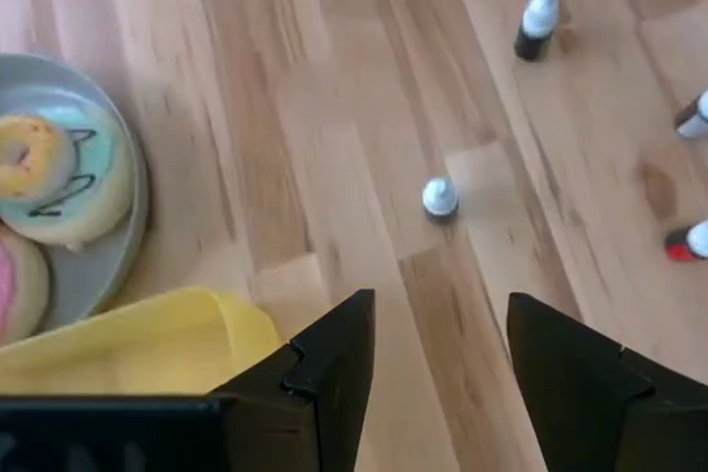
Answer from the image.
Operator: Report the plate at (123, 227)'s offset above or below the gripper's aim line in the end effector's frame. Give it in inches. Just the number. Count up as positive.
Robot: -1.0
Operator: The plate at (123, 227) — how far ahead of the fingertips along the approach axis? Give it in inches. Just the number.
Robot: 5.7
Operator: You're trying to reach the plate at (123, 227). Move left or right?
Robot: left
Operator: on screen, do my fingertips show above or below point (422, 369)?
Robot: above
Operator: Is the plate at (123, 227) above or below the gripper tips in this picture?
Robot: above
